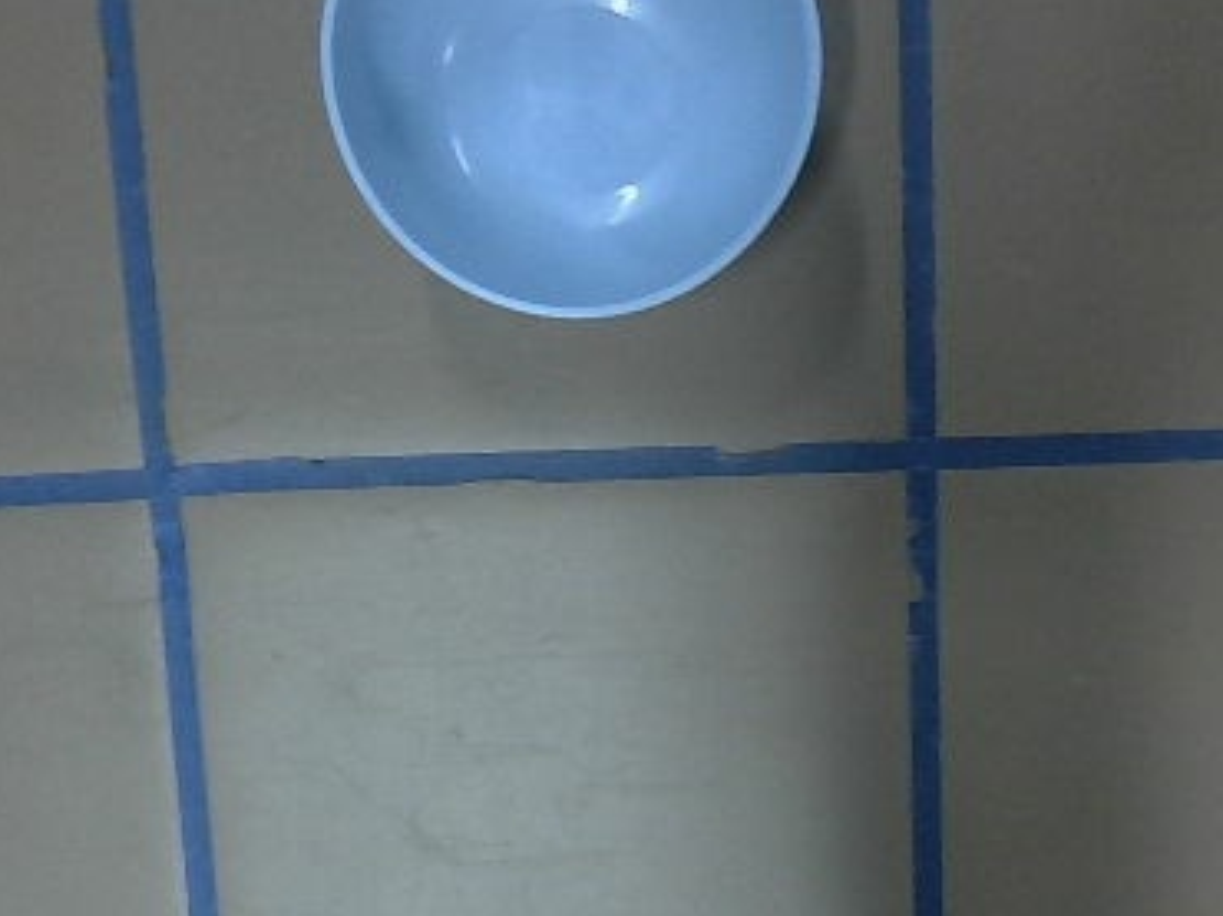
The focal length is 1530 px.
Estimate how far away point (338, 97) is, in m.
0.415
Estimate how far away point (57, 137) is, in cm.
47.2
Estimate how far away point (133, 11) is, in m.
0.465
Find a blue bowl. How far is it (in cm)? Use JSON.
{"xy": [570, 44], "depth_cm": 45.4}
